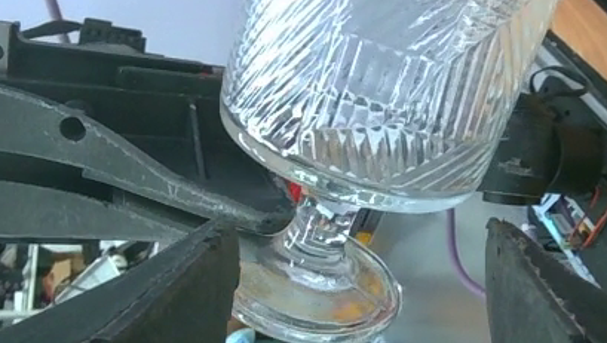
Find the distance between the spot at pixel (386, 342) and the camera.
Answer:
87.8 centimeters
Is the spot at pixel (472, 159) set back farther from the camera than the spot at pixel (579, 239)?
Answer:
no
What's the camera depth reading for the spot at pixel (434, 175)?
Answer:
13.2 centimeters
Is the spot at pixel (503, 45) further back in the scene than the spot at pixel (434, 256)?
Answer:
no
